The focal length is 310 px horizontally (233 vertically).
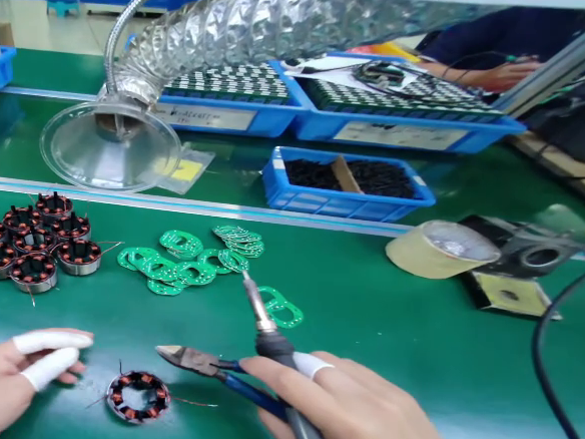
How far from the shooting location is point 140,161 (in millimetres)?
474

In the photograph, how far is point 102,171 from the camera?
1.342ft

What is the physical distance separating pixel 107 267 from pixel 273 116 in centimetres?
52.8

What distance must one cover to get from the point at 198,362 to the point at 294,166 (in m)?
0.48

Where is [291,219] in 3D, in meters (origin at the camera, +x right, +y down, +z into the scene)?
(0.001, -0.001, 0.540)

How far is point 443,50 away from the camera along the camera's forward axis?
1446 mm

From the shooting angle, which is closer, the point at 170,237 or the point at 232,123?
the point at 170,237

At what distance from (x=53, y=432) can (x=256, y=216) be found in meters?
0.43

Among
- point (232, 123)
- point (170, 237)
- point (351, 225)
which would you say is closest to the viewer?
point (170, 237)

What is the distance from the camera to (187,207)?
48.8cm

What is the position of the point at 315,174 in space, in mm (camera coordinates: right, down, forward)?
(29, -91, 616)

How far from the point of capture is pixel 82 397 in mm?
211

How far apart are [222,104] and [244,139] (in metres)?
0.10

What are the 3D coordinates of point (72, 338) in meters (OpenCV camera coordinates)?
(-0.144, 0.118, 0.191)

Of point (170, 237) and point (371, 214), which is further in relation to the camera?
point (371, 214)

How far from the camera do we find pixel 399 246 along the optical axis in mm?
550

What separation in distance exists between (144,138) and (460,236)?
0.44 m

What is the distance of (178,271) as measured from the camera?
36.4 centimetres

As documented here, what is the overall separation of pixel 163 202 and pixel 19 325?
1.043 ft

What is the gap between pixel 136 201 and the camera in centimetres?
45.6

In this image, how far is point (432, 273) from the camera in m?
0.54

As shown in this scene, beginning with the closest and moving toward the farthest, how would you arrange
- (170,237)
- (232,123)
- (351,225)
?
(170,237), (351,225), (232,123)
